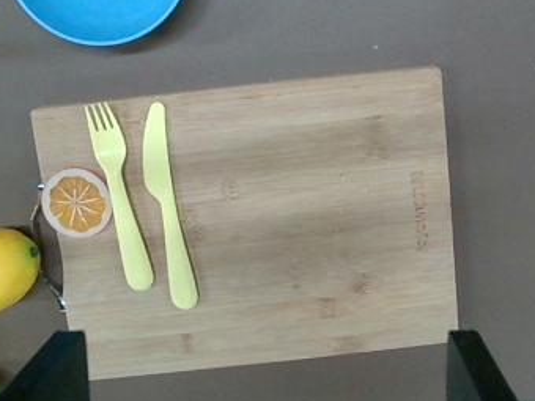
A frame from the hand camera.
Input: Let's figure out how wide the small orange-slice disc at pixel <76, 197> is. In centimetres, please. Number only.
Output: 6
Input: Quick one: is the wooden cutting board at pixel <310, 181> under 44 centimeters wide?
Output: Yes
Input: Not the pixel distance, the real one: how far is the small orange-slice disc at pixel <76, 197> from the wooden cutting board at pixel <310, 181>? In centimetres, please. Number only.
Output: 19
